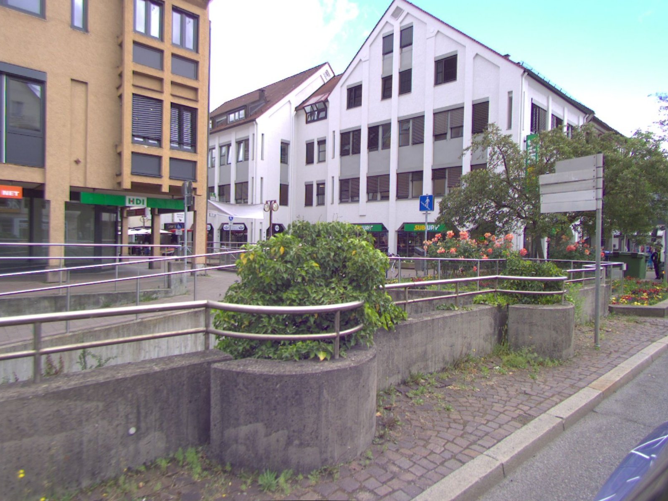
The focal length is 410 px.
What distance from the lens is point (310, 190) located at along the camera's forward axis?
3380 centimetres

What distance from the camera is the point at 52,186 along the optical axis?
12.3m

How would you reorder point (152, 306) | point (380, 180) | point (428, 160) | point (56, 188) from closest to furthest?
point (152, 306), point (56, 188), point (428, 160), point (380, 180)

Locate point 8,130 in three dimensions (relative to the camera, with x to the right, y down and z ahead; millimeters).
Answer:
(-9552, -3395, 11633)

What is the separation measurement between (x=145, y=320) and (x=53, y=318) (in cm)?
265

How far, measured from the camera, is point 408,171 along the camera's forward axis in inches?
1056

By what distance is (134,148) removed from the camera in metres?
13.3

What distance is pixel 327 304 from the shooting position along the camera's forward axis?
12001 millimetres

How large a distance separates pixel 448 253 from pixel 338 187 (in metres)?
18.0

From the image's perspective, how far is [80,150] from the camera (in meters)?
12.9

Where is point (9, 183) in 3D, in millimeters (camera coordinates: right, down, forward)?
(-10184, -2021, 12446)

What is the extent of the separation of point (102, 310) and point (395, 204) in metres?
20.3

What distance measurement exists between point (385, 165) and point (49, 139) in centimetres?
2007

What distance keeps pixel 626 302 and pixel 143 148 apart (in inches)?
552

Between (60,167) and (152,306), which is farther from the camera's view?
(60,167)

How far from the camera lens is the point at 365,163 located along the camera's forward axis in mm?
28996

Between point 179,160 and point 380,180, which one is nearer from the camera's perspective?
point 179,160

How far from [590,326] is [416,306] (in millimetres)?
5047

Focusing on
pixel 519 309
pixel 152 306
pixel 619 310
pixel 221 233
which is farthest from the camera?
pixel 221 233

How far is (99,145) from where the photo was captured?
13.2m

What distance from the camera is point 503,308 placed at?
18.3 ft

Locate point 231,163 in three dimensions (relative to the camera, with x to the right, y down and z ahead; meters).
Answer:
(-8.51, -7.01, 33.93)

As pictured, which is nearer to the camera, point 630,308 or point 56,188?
point 630,308
